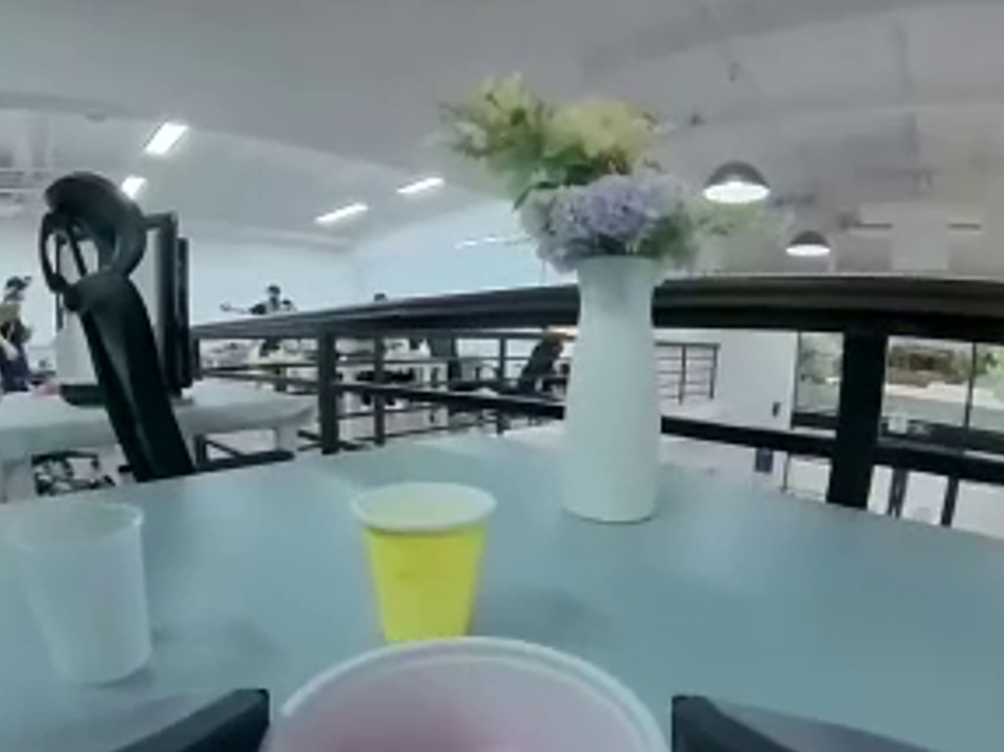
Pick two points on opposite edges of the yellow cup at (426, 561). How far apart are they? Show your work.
Actual size ≈ 5.7 cm
Endpoints: (369, 561), (481, 561)
Size in the image = 481 − 369 = 112 px
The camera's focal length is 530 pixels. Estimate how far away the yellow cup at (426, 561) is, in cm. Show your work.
Depth = focal length × actual size ÷ size in the image = 530 × 5.7 ÷ 112 = 27.0 cm
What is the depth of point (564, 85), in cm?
403.8
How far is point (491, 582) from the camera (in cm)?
36.6
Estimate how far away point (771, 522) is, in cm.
47.1
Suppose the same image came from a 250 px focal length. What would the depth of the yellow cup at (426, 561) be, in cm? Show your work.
Depth = focal length × actual size ÷ size in the image = 250 × 5.7 ÷ 112 = 12.7 cm
